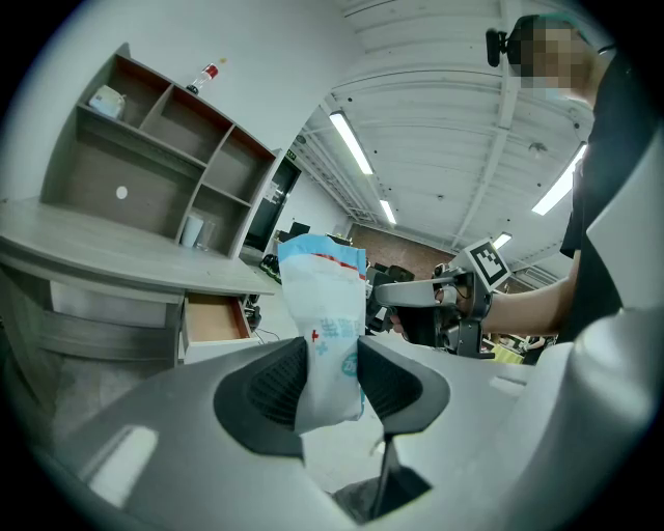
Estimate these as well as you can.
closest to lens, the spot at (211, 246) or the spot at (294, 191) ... the spot at (211, 246)
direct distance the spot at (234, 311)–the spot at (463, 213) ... 4.08m
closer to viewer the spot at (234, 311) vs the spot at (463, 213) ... the spot at (234, 311)
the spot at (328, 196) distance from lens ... 4.85m
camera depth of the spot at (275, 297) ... 2.31m
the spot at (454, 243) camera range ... 4.05m
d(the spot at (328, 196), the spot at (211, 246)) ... 4.67m
